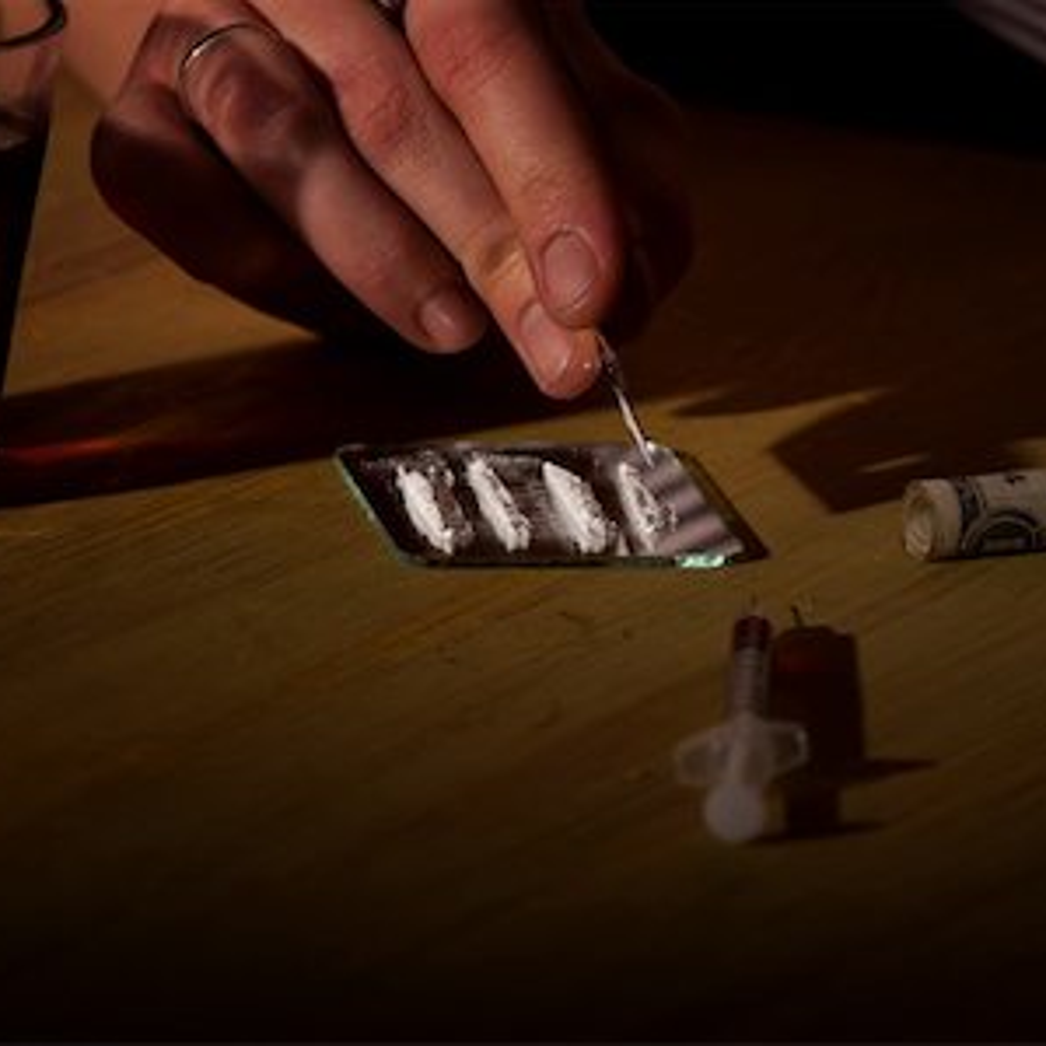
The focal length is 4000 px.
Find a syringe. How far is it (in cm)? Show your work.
Position in the image: (743, 743)
Endpoints: (729, 841), (757, 613)
Size in pixels = sqrt((757 - 729)^2 + (841 - 613)^2) = 230 px
Actual size ≈ 3.4 cm
Distance from the camera = focal length * actual size / size in pixels = 4000 * 3.4 / 230 = 59.1 cm
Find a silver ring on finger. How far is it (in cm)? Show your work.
Position in the image: (211, 47)
Endpoints: (176, 89), (260, 22)
Size in pixels = sqrt((260 - 176)^2 + (89 - 22)^2) = 107 px
Actual size ≈ 1.9 cm
Distance from the camera = focal length * actual size / size in pixels = 4000 * 1.9 / 107 = 71.0 cm
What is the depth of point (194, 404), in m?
0.714
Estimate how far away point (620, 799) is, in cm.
59.4
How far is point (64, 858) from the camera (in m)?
0.575
